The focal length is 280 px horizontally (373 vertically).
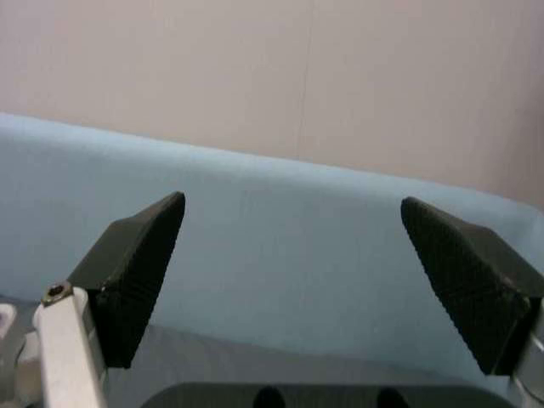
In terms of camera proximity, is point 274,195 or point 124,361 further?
point 274,195

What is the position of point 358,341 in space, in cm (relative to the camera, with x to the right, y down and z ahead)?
(13.6, 15.5, 41.8)

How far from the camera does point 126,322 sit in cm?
8.0

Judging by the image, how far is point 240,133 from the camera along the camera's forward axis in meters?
0.492

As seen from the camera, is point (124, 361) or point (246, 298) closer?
point (124, 361)

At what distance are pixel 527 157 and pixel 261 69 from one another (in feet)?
1.563

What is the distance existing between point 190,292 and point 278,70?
0.311m

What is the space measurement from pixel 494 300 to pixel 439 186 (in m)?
0.396

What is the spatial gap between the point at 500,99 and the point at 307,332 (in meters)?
0.437

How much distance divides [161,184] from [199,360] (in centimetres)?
21.0

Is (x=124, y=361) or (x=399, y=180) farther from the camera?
(x=399, y=180)

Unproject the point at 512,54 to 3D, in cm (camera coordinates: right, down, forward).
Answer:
(40.2, -18.8, 44.9)

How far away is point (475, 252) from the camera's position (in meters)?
0.085

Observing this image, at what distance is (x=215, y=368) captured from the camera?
1.368 ft

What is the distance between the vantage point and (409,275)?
1.308 ft

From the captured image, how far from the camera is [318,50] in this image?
463mm

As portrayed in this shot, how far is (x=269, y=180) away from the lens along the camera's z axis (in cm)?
39.6

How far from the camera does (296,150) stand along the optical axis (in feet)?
1.605

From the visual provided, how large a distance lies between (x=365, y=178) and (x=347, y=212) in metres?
0.050

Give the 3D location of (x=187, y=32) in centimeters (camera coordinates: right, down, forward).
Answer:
(-14.2, -22.4, 47.1)

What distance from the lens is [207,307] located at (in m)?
0.424
